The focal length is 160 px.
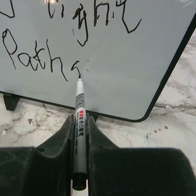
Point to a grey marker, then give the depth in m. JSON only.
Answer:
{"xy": [80, 104], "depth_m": 0.155}

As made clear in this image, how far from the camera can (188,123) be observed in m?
0.268

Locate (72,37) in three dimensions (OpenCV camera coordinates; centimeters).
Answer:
(-2.7, -6.4, 16.8)

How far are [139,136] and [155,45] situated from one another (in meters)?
0.149

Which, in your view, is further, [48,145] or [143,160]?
[48,145]

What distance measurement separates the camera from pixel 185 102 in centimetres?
28.4

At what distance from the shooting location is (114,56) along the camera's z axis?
0.581 feet

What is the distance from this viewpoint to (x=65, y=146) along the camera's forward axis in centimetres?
8.1

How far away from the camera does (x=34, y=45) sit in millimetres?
182

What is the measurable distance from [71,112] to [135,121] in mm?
104

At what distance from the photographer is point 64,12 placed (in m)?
0.150

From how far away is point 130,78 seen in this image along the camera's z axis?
196mm

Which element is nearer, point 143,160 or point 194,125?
point 143,160

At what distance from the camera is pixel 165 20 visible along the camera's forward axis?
144mm

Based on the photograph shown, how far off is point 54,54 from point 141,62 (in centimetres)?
10.0

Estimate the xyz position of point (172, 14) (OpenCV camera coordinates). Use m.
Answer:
(0.064, -0.071, 0.139)

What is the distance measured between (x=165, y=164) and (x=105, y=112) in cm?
22.0

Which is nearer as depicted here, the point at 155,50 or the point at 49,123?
the point at 155,50
